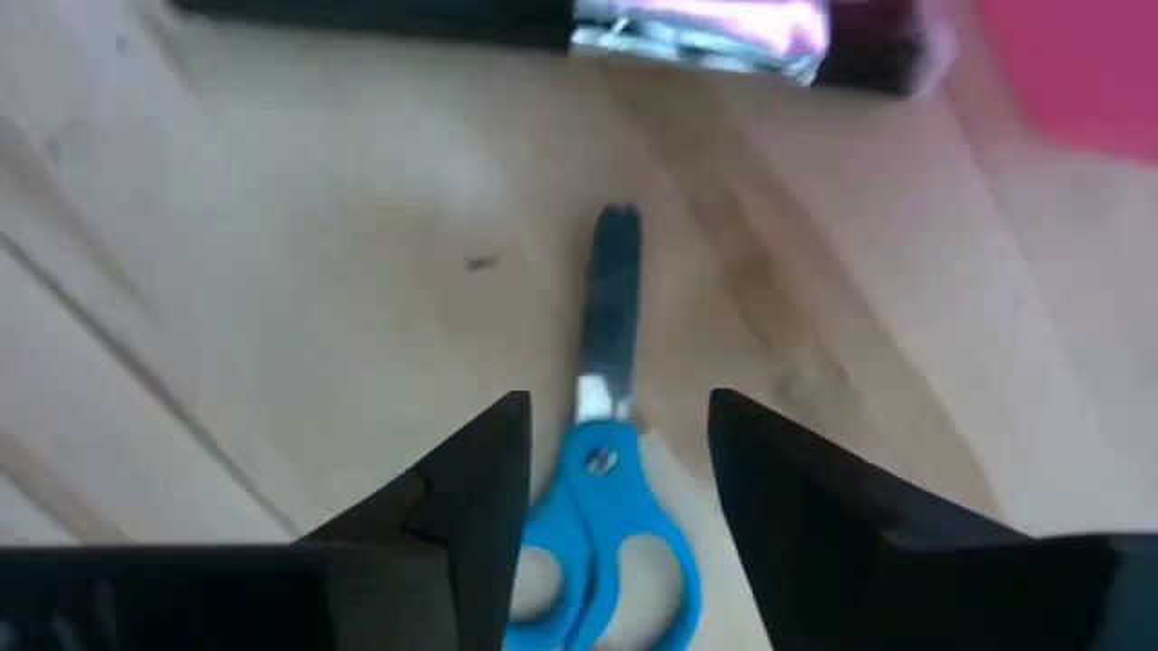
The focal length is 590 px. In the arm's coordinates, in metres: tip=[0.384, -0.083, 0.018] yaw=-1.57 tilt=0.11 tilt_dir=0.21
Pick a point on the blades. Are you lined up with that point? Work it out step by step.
Blades: pixel (616, 288)
Spot straight below the gripper: (625, 378)
Error right in the picture ≈ -0.003 m
Error up in the picture ≈ 0.021 m
Picture right, in the arm's axes = (cos(yaw), sin(yaw)) = (cos(-1.57), sin(-1.57)) = (0.001, -1.000)
Picture up, in the arm's axes = (-sin(yaw), cos(yaw)) = (1.000, 0.001)
Move = error right × picture right + error up × picture up = -0.003 × (0.001, -1.000) + 0.021 × (1.000, 0.001) = (0.021, 0.003) m
Target = tip + move = (0.384, -0.083) + (0.021, 0.003) = (0.405, -0.080) m
Distance to move = √(0.021² + 0.003²) = 0.021 m
Lined up (within 0.02 m)? 0.021 ≥ 0.02, so no
